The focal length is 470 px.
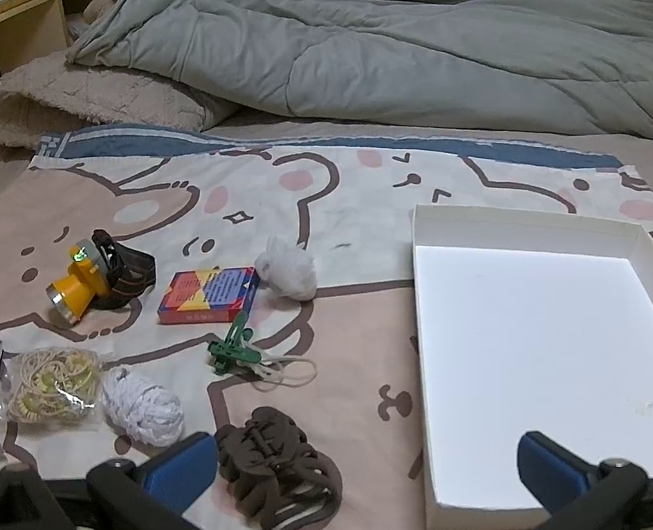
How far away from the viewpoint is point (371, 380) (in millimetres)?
369

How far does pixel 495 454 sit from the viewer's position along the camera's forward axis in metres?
0.303

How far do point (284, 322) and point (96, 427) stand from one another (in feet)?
0.632

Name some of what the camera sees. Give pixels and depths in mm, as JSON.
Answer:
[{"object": "box", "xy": [578, 361], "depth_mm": 364}]

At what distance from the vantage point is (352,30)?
2.676ft

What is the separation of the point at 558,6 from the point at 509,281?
84.7cm

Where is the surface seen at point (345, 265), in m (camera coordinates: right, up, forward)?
(0.019, 0.000, 0.484)

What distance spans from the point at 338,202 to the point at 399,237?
92 mm

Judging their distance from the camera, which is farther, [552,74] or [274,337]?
[552,74]

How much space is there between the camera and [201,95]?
788 millimetres

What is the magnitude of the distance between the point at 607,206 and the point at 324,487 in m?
0.521

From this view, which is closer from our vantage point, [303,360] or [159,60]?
[303,360]

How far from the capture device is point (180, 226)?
56.3 cm

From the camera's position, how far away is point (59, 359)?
371 mm

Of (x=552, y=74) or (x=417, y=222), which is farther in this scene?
(x=552, y=74)

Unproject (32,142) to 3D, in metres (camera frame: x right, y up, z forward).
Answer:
(-0.552, 0.244, 0.731)

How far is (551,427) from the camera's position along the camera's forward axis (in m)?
0.317

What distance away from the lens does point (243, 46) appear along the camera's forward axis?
0.743 metres
